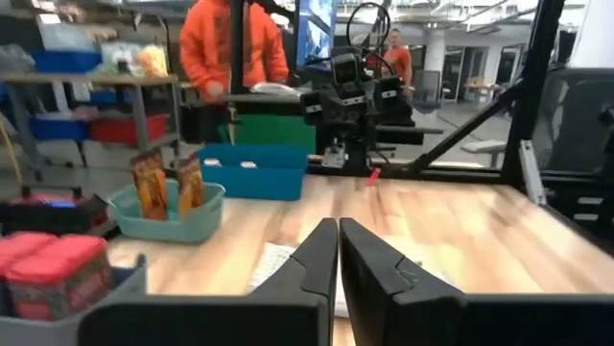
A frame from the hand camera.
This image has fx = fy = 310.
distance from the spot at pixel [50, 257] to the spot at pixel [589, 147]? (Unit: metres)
1.89 metres
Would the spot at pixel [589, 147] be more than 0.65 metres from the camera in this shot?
yes
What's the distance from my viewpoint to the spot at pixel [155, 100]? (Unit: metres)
3.36 metres
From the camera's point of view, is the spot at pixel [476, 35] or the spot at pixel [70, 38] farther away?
the spot at pixel [476, 35]
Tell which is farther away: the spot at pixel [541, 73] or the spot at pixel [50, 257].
the spot at pixel [541, 73]
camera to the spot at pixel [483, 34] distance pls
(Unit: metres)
4.11 metres
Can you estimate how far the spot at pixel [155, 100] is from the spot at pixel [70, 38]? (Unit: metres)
0.87 metres
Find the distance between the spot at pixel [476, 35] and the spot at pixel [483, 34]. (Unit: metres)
0.09 metres
